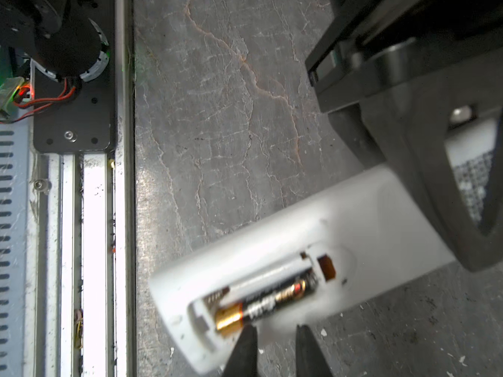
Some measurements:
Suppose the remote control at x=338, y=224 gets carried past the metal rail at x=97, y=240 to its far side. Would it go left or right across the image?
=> left
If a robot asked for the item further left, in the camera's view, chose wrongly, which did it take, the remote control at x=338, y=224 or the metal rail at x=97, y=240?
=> the remote control
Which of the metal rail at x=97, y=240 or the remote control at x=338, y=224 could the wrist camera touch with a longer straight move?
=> the metal rail
